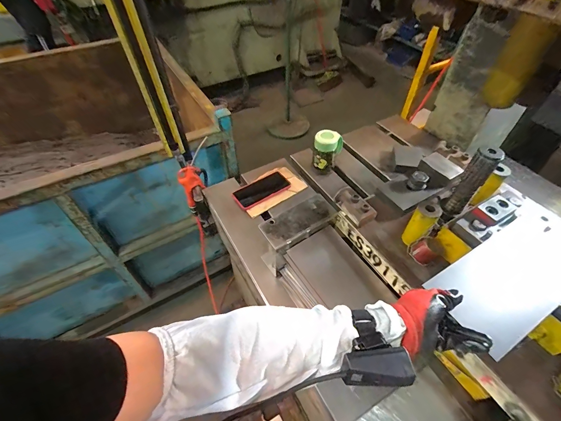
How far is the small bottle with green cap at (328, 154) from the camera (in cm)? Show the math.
Opposite edges: (330, 129), (324, 174)
True size across the line of sight ≈ 13.4 cm
Apparent size = √((330 − 324)² + (174 − 129)²) = 45 px
Focal length ≈ 290 px
Depth = focal length × true size ÷ apparent size = 290 × 13.4 ÷ 45 = 86.4 cm
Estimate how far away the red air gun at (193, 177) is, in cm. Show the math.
Opposite edges: (197, 148), (198, 216)
True size across the line of sight ≈ 20.4 cm
Apparent size = √((198 − 197)² + (216 − 148)²) = 68 px
Depth = focal length × true size ÷ apparent size = 290 × 20.4 ÷ 68 = 87.0 cm
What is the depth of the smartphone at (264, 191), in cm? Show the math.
Opposite edges: (237, 202), (284, 176)
True size across the line of sight ≈ 15.4 cm
Apparent size = √((284 − 237)² + (202 − 176)²) = 54 px
Depth = focal length × true size ÷ apparent size = 290 × 15.4 ÷ 54 = 82.7 cm
